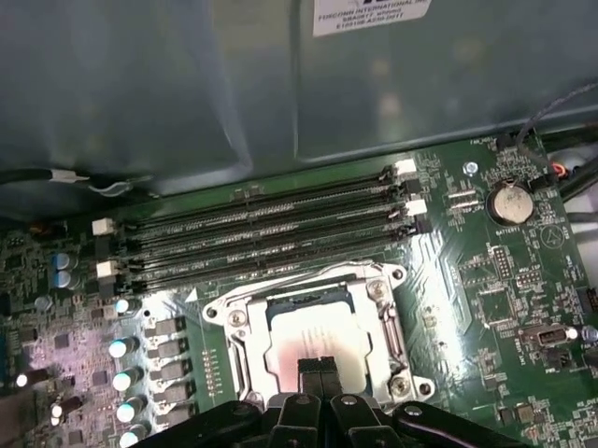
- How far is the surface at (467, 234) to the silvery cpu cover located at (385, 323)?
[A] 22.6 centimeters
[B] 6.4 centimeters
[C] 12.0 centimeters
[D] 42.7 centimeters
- B
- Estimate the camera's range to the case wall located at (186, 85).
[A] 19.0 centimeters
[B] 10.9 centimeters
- B
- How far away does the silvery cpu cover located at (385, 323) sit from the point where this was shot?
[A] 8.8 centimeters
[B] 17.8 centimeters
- B
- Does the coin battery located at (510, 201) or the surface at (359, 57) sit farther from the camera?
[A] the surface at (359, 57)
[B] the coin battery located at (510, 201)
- B
